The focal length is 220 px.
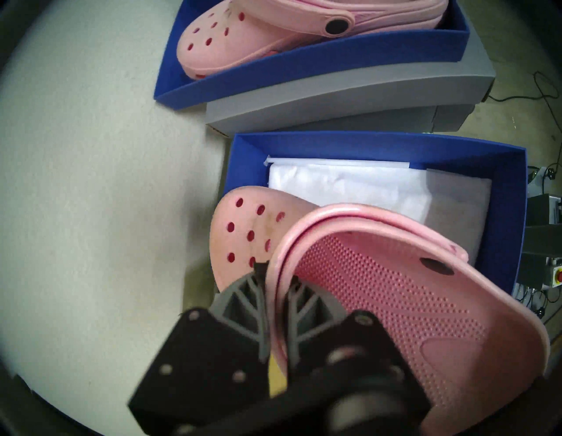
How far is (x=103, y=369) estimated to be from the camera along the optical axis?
18.9 centimetres

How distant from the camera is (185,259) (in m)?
0.315

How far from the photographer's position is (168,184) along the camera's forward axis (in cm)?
27.3

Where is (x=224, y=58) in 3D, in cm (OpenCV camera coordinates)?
(-4.8, -13.6, 16.8)

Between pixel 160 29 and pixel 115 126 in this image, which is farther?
pixel 160 29

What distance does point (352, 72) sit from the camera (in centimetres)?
16.4

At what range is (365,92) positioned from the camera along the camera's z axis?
0.556 feet

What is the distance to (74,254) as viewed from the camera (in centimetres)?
17.0

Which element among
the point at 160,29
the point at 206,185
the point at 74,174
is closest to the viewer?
the point at 74,174

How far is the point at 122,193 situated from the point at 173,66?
0.533 ft

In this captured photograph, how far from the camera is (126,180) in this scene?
0.218 meters

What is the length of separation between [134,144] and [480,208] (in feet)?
1.277

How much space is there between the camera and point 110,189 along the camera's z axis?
20.1 centimetres

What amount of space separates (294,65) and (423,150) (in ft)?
0.472

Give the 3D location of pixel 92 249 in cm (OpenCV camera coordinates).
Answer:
(-18.8, 3.3, 18.7)

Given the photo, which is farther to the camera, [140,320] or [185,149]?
[185,149]

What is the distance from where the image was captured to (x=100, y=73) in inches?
6.58

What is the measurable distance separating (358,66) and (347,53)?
20mm

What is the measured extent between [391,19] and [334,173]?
175 mm

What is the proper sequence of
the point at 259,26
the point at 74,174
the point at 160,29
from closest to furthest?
the point at 259,26, the point at 74,174, the point at 160,29

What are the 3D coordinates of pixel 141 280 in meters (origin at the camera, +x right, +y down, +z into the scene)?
(-0.171, 0.079, 0.246)

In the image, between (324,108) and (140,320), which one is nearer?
(324,108)

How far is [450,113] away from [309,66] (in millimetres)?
150
